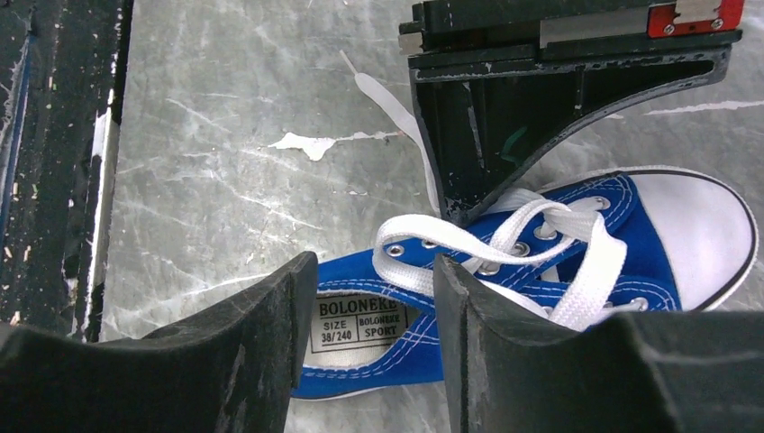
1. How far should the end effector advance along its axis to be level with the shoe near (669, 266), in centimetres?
1.3 centimetres
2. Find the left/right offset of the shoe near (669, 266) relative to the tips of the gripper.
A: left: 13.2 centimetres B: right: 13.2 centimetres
B
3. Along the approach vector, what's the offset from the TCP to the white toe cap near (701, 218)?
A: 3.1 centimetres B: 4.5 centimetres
A
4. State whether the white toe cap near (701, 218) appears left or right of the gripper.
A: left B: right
B
